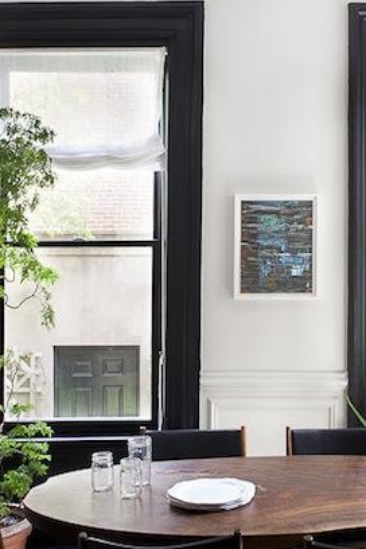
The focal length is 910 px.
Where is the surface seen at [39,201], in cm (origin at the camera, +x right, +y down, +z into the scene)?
(-68, -36, 444)

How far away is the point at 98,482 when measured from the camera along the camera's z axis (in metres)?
3.16

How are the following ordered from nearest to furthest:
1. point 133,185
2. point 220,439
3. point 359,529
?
point 359,529 → point 220,439 → point 133,185

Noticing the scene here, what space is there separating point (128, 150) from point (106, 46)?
531mm

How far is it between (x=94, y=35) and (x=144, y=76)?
317 millimetres

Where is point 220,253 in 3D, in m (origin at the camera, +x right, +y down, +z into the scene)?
(0.18, -0.10, 4.37)

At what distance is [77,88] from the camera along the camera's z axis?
14.5ft

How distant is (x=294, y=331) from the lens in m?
4.35

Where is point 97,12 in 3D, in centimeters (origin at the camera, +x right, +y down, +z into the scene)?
(-42, -127, 437)

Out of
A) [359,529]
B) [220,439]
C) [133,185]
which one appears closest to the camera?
[359,529]

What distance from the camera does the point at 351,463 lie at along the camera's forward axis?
344 cm

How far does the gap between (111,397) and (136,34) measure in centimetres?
178

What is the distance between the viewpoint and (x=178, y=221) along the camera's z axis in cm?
440

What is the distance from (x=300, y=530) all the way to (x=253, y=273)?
5.84 ft

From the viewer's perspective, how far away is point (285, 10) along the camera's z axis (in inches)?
169

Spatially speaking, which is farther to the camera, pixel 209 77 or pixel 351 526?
pixel 209 77

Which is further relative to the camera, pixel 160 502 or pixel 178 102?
pixel 178 102

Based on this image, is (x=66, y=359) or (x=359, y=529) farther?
(x=66, y=359)

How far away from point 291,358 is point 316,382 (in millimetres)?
166

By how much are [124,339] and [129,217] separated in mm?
599

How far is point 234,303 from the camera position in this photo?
4.37 meters

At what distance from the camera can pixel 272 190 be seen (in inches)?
171

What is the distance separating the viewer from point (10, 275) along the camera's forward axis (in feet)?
14.9
